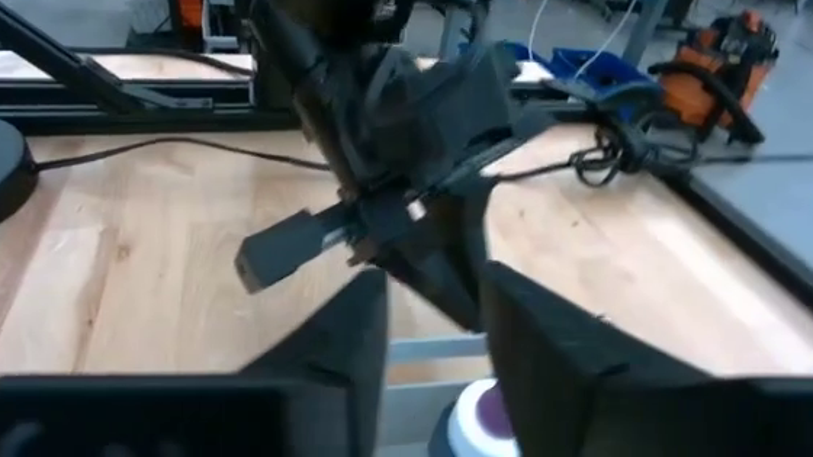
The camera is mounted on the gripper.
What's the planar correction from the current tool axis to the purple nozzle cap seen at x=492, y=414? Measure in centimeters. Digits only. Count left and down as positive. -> (-2.3, 6.4)
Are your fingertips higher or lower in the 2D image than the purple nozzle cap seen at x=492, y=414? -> higher
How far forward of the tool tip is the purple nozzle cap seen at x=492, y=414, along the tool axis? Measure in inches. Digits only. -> 0.9
